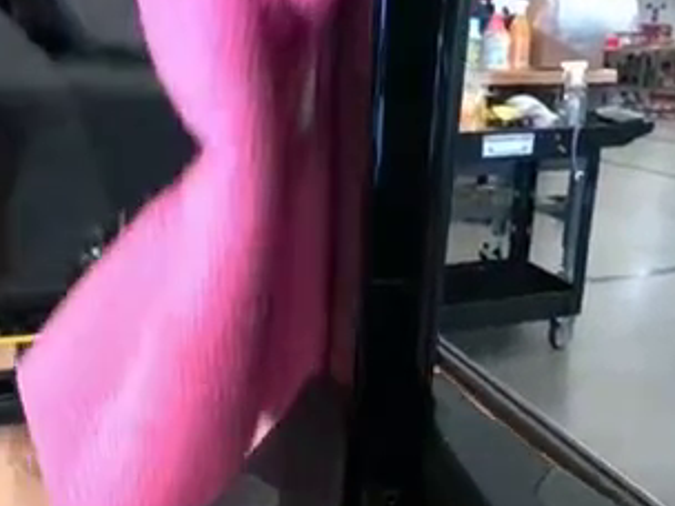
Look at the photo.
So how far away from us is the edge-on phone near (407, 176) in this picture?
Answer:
8.0 cm
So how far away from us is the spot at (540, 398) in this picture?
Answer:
231.2 cm
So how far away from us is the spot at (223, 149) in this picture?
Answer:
9.2 cm
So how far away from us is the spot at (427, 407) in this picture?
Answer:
8.8 cm
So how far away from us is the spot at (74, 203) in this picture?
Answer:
15.4 cm
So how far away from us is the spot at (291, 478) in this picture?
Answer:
7.0 cm
